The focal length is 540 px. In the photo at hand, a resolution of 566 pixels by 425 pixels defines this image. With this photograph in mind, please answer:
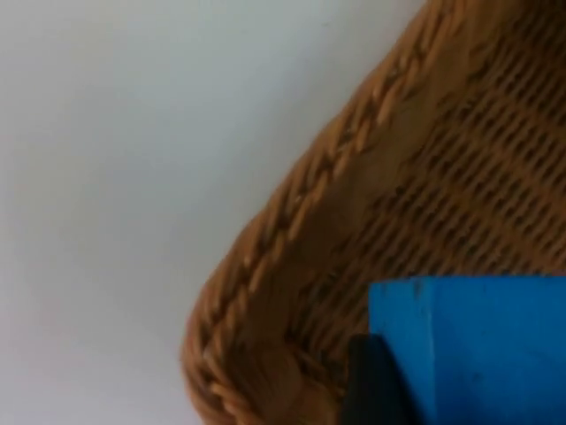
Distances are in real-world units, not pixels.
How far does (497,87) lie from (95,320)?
0.199 metres

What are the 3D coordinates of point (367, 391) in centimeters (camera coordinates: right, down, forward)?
(1.3, 2.8, 8.9)

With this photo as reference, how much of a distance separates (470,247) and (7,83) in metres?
0.208

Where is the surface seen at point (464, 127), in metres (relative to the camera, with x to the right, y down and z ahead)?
(0.078, -0.041, 0.239)

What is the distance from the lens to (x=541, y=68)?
24.5 cm

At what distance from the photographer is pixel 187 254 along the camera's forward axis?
22.8cm

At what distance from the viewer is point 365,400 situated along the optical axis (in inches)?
3.37

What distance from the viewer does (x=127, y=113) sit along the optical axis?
234mm

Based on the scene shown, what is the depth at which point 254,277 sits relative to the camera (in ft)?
0.562

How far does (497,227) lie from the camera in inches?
9.22

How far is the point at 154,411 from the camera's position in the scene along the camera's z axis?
219 millimetres

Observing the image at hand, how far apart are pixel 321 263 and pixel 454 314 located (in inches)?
5.13

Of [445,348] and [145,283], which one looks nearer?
[445,348]

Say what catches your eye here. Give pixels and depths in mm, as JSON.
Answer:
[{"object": "basket", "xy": [291, 240], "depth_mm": 174}, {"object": "blue cube", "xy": [473, 350], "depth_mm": 87}]

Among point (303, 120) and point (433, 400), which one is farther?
point (303, 120)

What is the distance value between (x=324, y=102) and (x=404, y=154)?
0.044m

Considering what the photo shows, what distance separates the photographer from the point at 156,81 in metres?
0.237

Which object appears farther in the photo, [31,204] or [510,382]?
[31,204]
